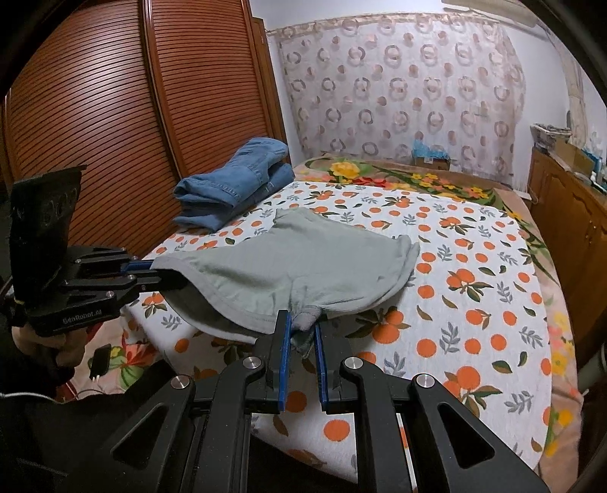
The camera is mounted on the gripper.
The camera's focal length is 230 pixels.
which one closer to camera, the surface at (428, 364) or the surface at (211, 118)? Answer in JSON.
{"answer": "surface at (428, 364)"}
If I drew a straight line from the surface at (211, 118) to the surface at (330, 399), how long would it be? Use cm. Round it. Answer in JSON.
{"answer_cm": 123}
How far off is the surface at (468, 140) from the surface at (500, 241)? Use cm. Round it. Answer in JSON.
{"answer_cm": 189}
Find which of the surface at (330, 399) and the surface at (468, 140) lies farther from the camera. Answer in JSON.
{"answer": "surface at (468, 140)"}
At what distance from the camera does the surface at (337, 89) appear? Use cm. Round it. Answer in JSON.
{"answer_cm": 176}
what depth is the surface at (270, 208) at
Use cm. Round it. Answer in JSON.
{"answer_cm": 50}
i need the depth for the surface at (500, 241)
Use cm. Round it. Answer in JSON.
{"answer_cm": 29}
